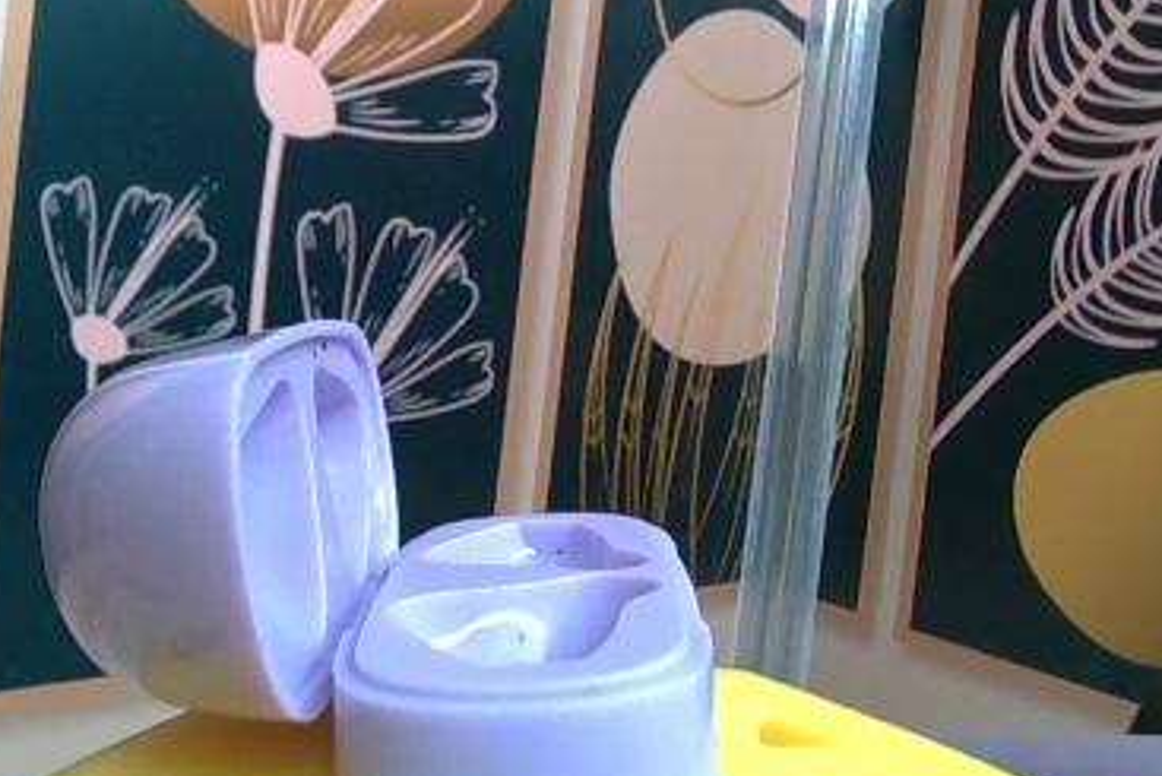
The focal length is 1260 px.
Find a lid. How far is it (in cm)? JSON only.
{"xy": [220, 495], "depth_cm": 7.3}
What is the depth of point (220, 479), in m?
0.073
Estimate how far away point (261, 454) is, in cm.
7.7
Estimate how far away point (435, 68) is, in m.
0.708
